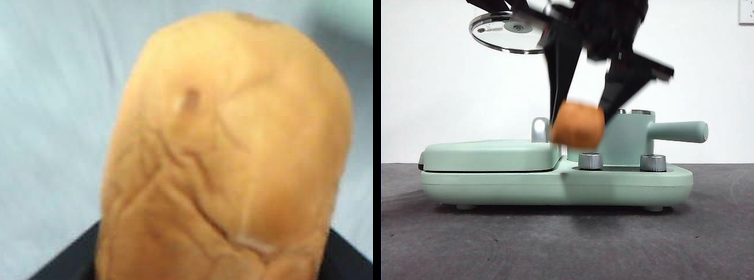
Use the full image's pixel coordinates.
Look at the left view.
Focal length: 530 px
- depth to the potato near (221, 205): 8.7 centimeters
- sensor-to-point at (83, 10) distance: 23.0 centimeters
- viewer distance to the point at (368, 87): 20.4 centimeters
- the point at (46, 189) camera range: 25.9 centimeters
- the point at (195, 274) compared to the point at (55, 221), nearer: the point at (195, 274)
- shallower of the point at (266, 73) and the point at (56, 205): the point at (266, 73)
